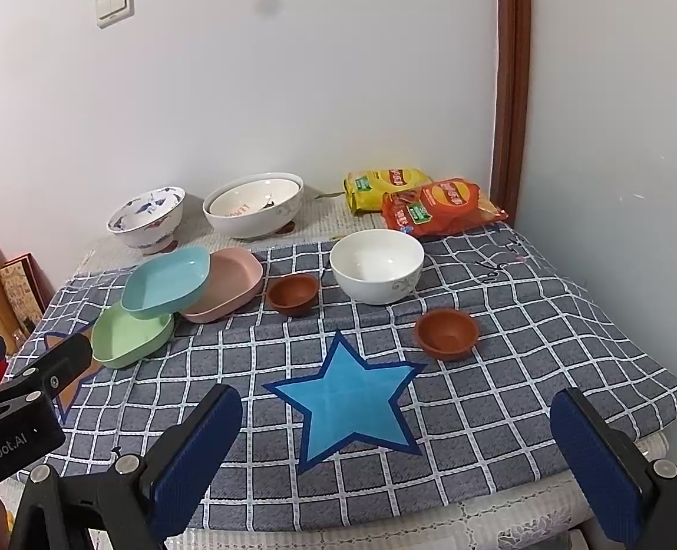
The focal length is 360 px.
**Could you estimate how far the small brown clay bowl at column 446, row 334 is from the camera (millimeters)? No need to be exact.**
400

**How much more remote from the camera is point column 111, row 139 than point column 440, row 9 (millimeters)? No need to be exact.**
90

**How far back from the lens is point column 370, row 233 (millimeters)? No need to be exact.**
518

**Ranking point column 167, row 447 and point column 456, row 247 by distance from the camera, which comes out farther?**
point column 456, row 247

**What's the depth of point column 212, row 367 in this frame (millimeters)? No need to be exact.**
416

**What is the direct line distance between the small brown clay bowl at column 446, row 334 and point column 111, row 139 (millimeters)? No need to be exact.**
789

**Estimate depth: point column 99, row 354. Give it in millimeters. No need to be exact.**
432

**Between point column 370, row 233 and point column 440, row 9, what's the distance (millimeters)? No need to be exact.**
503

